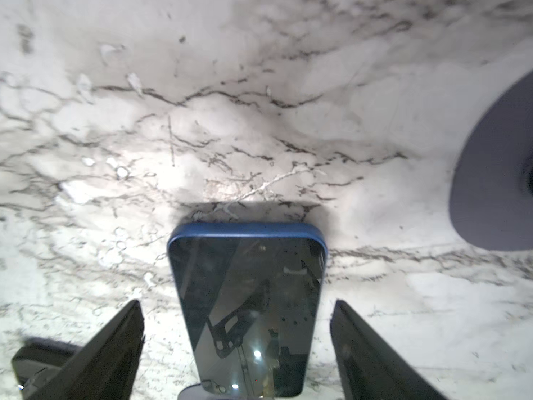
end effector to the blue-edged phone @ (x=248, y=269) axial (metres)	0.023
